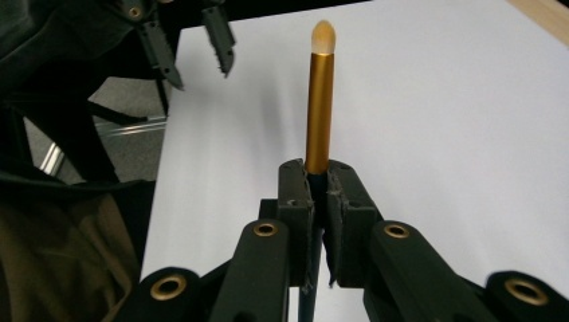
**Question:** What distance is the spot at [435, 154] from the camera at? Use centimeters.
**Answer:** 28.5cm

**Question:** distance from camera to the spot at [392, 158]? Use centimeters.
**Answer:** 28.8cm

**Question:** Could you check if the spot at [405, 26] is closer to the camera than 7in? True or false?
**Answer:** false

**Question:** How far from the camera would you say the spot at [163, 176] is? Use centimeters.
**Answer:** 30.6cm

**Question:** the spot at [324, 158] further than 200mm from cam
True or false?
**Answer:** false

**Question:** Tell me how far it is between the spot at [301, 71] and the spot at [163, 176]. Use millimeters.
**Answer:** 217mm

